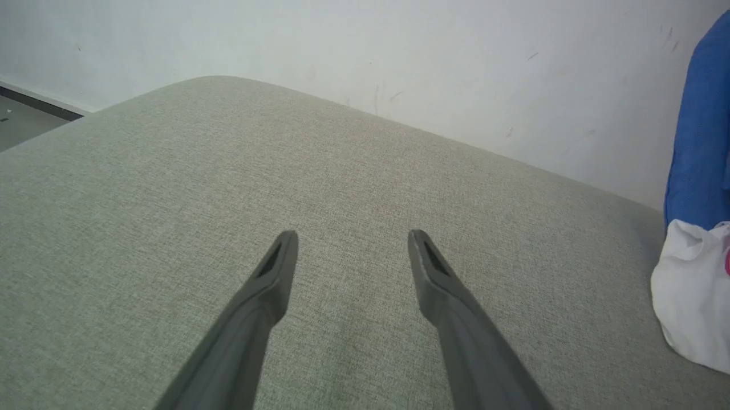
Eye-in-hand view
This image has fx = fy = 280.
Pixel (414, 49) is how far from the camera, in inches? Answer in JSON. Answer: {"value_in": 19.4}
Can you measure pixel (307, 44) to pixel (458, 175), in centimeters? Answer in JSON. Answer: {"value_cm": 41.8}
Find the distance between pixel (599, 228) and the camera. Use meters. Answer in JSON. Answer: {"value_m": 0.283}
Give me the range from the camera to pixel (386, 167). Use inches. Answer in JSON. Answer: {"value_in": 11.5}
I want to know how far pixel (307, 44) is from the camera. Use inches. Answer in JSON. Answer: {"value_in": 21.4}
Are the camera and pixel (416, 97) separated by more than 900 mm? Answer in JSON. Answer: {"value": false}
